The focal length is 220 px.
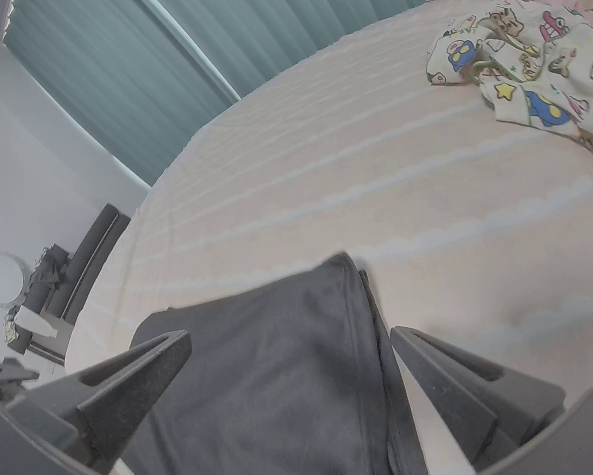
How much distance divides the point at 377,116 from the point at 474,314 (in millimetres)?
275

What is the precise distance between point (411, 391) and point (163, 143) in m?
2.30

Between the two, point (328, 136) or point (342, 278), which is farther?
point (328, 136)

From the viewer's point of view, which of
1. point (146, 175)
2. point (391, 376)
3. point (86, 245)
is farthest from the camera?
point (146, 175)

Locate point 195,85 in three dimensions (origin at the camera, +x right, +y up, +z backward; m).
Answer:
(-0.740, 1.115, -1.297)

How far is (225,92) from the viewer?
133.5 centimetres

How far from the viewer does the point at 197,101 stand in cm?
141.2

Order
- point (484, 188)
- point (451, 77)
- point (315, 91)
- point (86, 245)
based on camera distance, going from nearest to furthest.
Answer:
point (484, 188), point (451, 77), point (315, 91), point (86, 245)

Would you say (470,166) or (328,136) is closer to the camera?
(470,166)

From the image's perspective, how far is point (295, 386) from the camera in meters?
0.13

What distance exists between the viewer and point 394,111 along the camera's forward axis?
26.3cm

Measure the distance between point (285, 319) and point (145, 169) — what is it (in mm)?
2540

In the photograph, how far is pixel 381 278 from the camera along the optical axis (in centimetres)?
16.1

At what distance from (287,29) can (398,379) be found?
5.187ft

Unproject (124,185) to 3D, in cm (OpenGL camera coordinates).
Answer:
(-183.2, 53.4, -190.0)

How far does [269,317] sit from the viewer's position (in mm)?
177

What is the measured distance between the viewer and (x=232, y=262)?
0.27 m

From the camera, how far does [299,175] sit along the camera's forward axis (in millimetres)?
298

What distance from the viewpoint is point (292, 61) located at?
3.761ft

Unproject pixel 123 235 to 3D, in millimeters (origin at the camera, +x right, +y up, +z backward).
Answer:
(-736, 0, -775)

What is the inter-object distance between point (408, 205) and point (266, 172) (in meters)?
0.25

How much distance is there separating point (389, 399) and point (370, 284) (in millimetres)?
81
